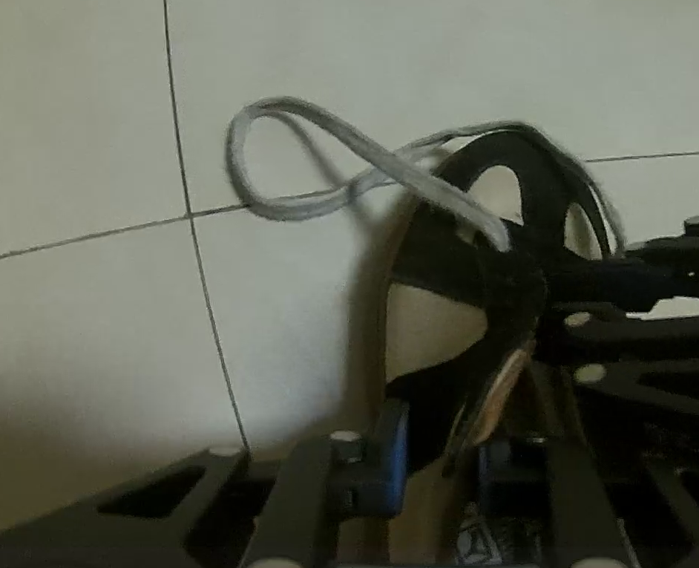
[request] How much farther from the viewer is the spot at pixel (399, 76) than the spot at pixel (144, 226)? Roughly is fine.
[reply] About 56 millimetres
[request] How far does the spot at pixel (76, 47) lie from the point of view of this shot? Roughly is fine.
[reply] About 228 millimetres
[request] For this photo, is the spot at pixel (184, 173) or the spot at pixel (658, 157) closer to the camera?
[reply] The spot at pixel (184, 173)
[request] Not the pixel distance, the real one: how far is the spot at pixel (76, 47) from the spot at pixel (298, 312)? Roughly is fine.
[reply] About 170 millimetres
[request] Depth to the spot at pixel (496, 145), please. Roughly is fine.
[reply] About 209 millimetres
